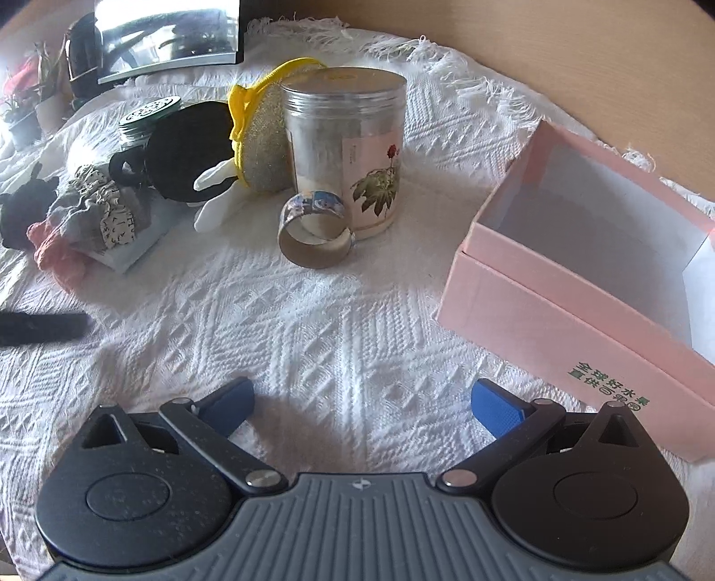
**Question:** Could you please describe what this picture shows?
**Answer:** A black gripper reaches over a textured white cloth holding an open box, a clear container, a small roll and various other items.

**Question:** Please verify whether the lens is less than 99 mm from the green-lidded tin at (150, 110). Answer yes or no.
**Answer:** no

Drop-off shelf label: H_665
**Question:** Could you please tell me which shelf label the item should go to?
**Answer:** H_665

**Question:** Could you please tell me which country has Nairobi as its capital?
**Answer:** Kenya

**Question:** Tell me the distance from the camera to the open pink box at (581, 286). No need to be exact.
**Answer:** 107 mm

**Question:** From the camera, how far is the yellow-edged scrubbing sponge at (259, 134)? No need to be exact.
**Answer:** 186 mm

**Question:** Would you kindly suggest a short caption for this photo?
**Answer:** Gripper over a cloth with household items

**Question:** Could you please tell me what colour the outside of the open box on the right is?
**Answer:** The outside of the open box is pink.

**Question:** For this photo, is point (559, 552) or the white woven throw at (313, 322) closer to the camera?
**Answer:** point (559, 552)

